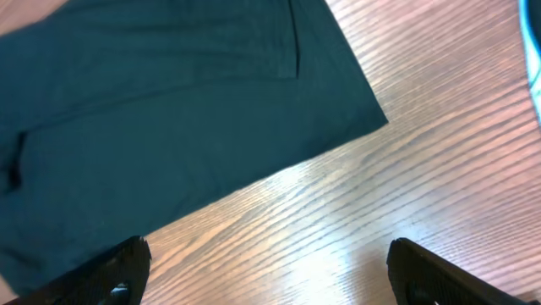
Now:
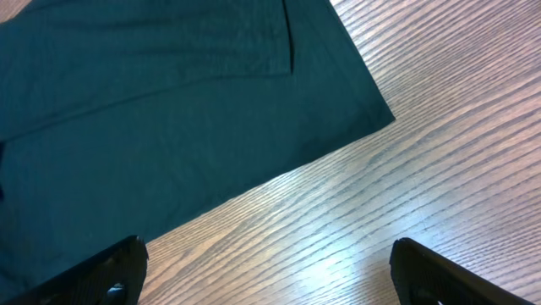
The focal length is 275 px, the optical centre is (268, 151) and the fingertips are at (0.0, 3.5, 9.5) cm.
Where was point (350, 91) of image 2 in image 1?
[349, 96]
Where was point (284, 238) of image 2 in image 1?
[284, 228]
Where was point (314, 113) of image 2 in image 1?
[316, 115]
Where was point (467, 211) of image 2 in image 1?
[450, 207]
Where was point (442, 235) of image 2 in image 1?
[427, 229]
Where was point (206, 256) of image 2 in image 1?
[211, 244]
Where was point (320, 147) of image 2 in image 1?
[321, 145]
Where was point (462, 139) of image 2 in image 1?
[447, 142]
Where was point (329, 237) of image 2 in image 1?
[325, 229]
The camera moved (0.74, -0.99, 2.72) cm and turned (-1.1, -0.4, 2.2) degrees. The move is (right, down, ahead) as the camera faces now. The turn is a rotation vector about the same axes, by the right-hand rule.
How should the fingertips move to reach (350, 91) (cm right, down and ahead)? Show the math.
Same point in image 1: (349, 96)
Lens distortion: small
Corrected for the turn = (349, 96) rotated by (1.1, 0.4, -2.2) degrees = (349, 87)
Parallax in y = 87 - 91 = -4 px, too small to triangulate
Estimated depth ≈ 24.8 cm
Right of the camera = (x - centre x) · depth / focal length = (350 - 268) · 24.8 / 275 = 7.4 cm
Down from the camera = (y - centre y) · depth / focal length = (91 - 151) · 24.8 / 275 = -5.4 cm
From the fingertips = (right, down, depth) - fingertips = (7.4, -5.4, 24.8) - (0.0, 3.5, 9.5) = (7.4, -8.9, 15.3) cm
Is that point where the fingertips would close? no
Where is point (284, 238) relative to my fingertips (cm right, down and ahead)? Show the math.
Same point in image 1: (284, 228)
Lens distortion: small
Corrected for the turn = (284, 228) rotated by (1.1, 0.4, -2.2) degrees = (289, 222)
Parallax in y = 222 - 238 = -16 px
Pixels from centre = 222 - 151 = 71 px
Depth = (focal length · move down - pixels from centre · move ahead) / parallax = (275 · (-0.99) - 71 · 2.72) / (-16) = (-272.25 - 193.12) / (-16) = -465.37 / (-16) = 29.1 cm
Right of the camera = (x - centre x) · depth / focal length = (284 - 268) · 29.1 / 275 = 1.7 cm
Down from the camera = (y - centre y) · depth / focal length = (238 - 151) · 29.1 / 275 = 9.2 cm
From the fingertips = (right, down, depth) - fingertips = (1.7, 9.2, 29.1) - (0.0, 3.5, 9.5) = (1.7, 5.7, 19.6) cm
Is that point where the fingertips would close? no
